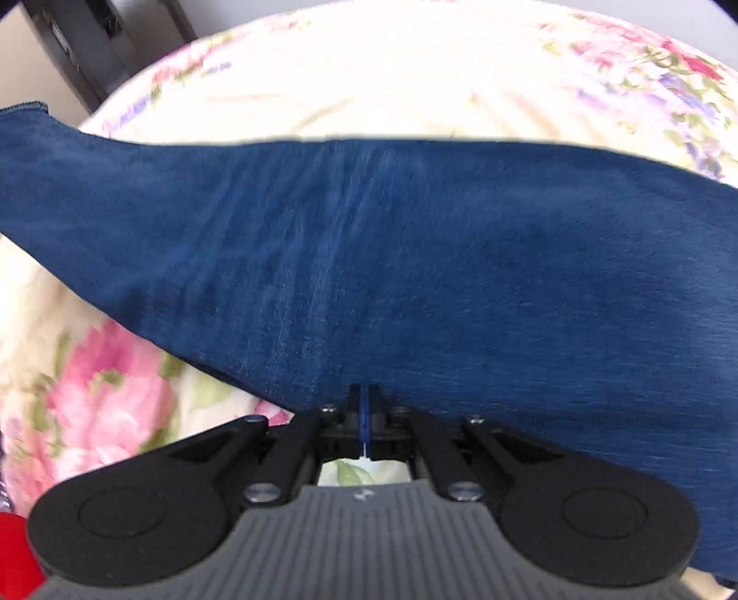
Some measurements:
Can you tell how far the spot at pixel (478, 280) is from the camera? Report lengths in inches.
I'd estimate 6.7in.

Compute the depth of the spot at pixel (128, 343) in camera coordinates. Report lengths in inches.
The spot at pixel (128, 343) sits about 8.4in away.

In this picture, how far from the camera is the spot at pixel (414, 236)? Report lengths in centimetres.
19.3cm.

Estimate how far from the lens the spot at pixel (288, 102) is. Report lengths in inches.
I'd estimate 11.9in.

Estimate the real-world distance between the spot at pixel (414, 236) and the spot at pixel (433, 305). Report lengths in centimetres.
About 4.6cm, straight-line.

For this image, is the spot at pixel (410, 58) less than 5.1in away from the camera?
no

